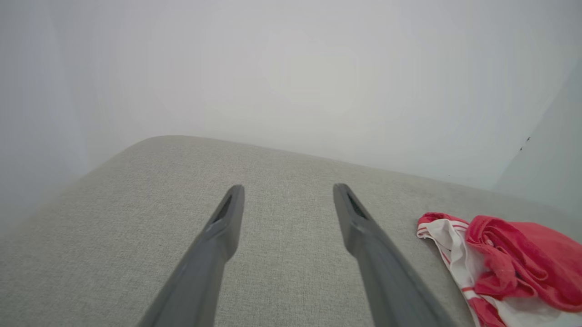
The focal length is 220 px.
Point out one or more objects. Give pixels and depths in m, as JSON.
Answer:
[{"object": "garment", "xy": [514, 254], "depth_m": 0.220}]

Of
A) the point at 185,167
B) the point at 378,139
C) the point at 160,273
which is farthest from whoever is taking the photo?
the point at 378,139

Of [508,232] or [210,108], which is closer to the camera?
[508,232]

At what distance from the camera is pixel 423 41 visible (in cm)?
55.1

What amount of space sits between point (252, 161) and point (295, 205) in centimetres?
14.5

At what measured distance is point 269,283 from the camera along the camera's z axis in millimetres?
219

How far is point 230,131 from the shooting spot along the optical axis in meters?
0.66

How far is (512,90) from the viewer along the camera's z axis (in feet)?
1.98

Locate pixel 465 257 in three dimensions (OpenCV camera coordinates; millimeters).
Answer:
(209, 124, 255)

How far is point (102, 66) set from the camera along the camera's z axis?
0.58 meters

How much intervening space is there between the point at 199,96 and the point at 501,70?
2.705 ft

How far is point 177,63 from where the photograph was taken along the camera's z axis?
57.6 centimetres

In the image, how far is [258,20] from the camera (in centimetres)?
53.1

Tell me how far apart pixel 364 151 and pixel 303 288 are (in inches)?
21.08

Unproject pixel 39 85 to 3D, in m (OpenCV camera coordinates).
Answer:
(-0.635, -0.173, 0.535)

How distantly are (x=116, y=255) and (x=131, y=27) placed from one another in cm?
56.1

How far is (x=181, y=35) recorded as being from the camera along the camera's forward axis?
1.789 feet

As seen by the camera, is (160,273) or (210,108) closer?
(160,273)
